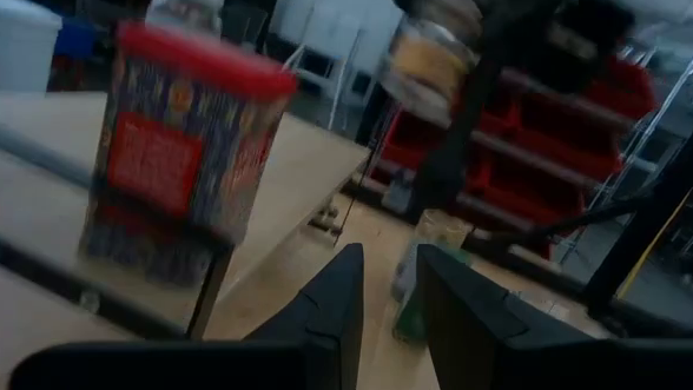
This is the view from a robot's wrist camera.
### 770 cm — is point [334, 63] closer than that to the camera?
yes

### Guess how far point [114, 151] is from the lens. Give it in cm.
12.5 cm

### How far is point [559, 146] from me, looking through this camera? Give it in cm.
189.4 cm

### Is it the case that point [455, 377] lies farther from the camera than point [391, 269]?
no

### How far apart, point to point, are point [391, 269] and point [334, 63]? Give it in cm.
486.4 cm

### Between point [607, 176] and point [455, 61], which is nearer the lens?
point [455, 61]

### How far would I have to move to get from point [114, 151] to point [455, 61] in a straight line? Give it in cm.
18.8 cm

